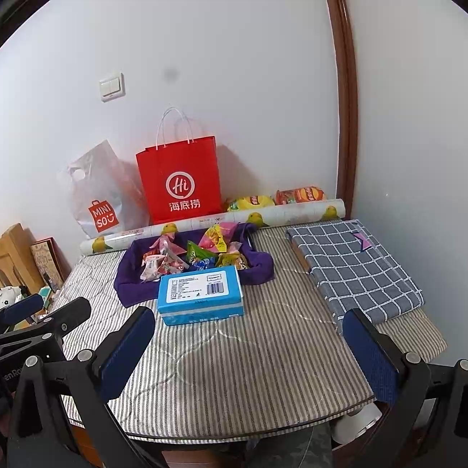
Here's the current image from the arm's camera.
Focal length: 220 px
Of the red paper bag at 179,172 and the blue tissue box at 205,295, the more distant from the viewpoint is the red paper bag.
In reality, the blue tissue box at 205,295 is 10 centimetres wide.
